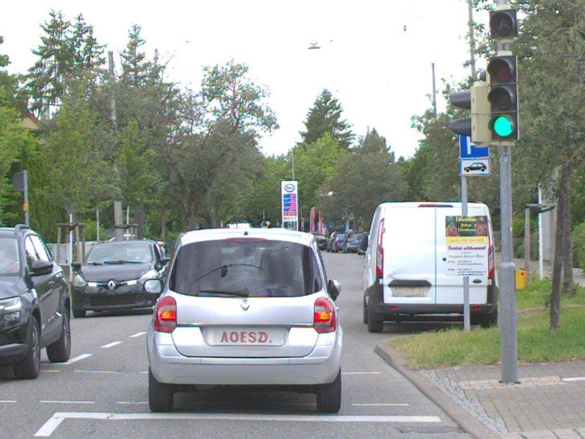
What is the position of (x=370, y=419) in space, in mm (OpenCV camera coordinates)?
(671, 1705, 17894)

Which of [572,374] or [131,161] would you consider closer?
[572,374]

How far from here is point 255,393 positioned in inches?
665

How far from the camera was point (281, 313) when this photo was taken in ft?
55.4

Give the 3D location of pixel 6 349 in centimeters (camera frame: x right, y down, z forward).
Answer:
(-292, 131, 2133)

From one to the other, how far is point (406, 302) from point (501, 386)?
33.8 ft

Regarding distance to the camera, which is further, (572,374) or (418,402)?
(572,374)

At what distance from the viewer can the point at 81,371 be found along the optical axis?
23.8 metres

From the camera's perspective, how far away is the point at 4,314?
2130cm

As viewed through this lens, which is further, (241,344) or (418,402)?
(418,402)

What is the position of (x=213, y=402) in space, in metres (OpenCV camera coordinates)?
(-0.66, 1.51, 17.36)

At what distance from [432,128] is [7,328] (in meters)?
51.4

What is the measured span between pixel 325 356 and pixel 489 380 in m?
5.15

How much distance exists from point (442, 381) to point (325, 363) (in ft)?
16.7

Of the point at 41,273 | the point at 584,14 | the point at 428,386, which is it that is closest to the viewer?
the point at 428,386

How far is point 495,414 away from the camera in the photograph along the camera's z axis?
18.0m

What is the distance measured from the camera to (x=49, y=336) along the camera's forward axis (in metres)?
21.6

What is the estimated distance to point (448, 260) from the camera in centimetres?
3089

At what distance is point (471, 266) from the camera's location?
29027 mm

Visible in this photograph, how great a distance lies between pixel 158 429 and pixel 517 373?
6720mm

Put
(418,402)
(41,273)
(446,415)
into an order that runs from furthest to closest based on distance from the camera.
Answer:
(41,273)
(418,402)
(446,415)

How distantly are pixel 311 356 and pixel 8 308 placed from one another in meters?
5.43

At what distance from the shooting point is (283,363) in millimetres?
16836
